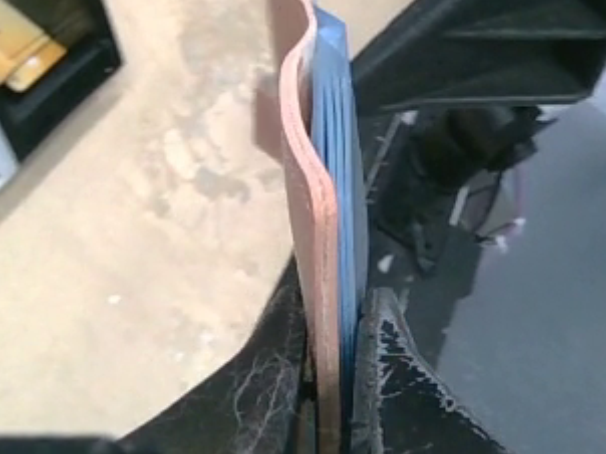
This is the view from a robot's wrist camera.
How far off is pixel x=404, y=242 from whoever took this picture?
68.1 centimeters
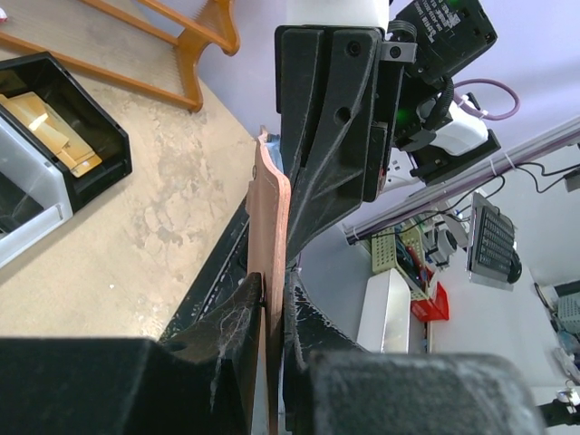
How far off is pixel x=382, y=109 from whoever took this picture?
21.5 centimeters
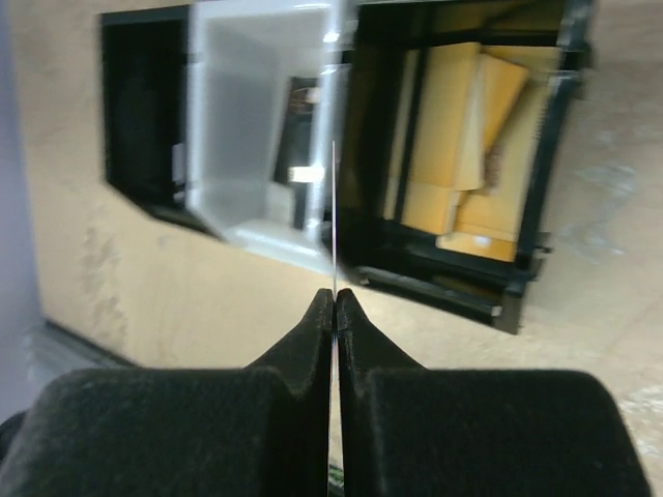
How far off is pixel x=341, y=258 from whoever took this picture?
26.1 centimeters
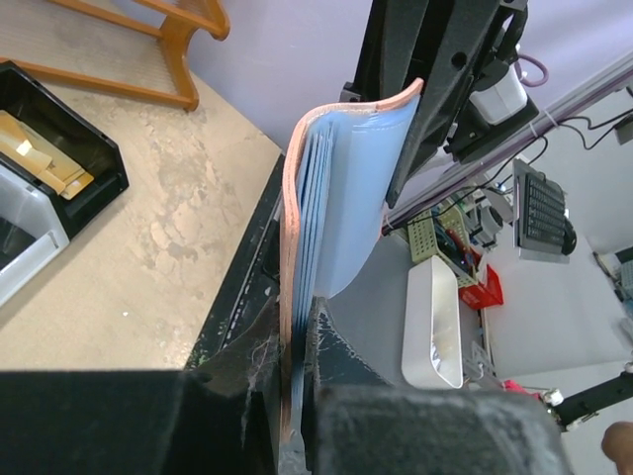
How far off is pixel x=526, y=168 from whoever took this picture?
76.5 centimeters
